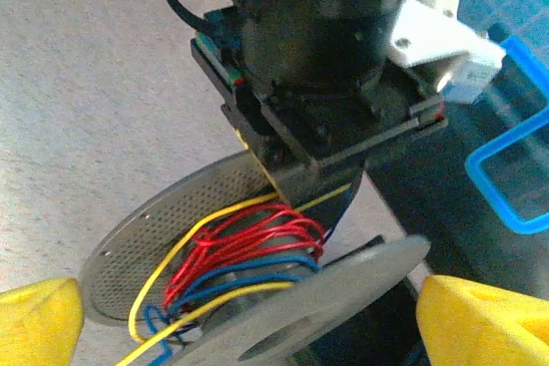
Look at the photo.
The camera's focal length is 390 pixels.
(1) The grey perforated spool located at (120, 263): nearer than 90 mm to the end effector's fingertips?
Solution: no
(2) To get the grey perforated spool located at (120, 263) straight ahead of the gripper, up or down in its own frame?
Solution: down
